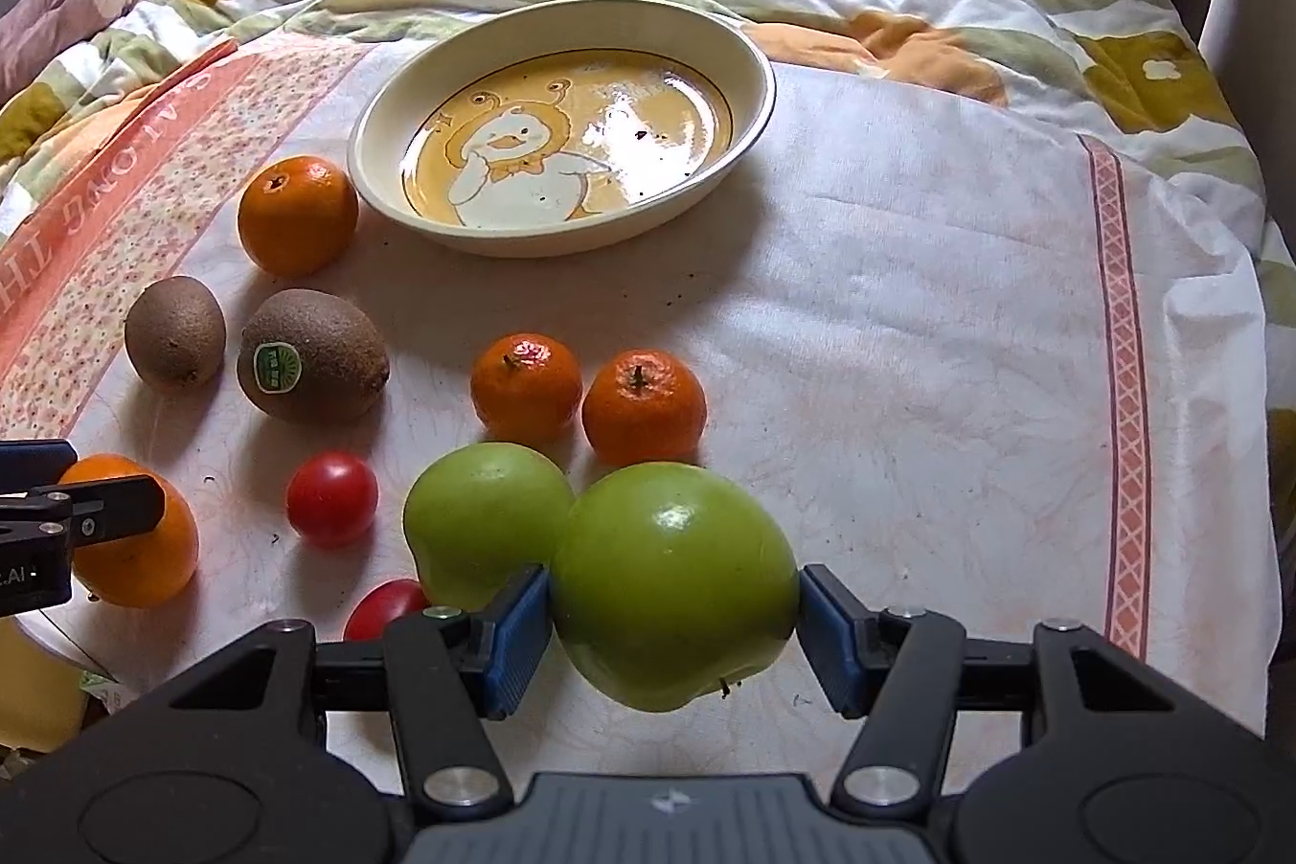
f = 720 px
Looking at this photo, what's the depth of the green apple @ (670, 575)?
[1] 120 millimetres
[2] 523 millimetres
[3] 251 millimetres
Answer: 1
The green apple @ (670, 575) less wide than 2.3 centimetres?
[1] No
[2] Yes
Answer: 1
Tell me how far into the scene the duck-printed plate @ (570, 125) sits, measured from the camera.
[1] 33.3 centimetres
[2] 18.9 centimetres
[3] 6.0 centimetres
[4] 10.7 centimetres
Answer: 1
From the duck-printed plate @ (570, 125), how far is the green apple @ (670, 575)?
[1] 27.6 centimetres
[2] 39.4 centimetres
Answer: 1
